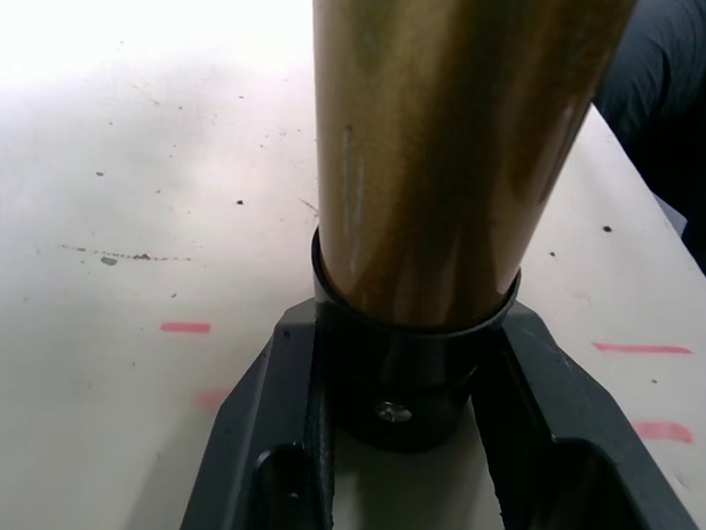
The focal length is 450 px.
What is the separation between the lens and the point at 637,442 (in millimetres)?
59

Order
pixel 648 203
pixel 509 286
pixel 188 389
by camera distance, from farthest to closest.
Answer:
pixel 648 203 > pixel 188 389 > pixel 509 286

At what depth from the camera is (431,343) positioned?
6.4 centimetres

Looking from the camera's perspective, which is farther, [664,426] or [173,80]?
[173,80]

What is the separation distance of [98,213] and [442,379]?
10.8cm

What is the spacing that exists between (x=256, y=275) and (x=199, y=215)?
2.8 cm

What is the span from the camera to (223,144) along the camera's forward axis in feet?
0.495

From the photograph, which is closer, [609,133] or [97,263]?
[97,263]

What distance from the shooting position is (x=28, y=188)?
13.3 cm

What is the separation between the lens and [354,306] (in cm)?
6.6

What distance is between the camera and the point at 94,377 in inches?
3.73

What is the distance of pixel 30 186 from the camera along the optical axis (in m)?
0.133

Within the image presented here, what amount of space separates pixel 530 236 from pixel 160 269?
0.301ft

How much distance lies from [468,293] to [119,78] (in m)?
0.177

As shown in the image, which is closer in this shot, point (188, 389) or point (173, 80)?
point (188, 389)

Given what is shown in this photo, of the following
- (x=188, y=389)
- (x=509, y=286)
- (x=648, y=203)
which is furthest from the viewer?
(x=648, y=203)

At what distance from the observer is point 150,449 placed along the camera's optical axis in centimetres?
8.5

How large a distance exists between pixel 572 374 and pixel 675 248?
9.4 centimetres

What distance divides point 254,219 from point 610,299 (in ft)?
0.326

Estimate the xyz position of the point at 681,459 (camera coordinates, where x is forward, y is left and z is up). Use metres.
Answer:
(0.089, -0.066, -0.039)

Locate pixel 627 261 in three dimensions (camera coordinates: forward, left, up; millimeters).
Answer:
(127, -79, 1)

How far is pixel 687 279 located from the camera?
122 mm

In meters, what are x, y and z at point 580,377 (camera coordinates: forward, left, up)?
(0.065, -0.033, -0.016)
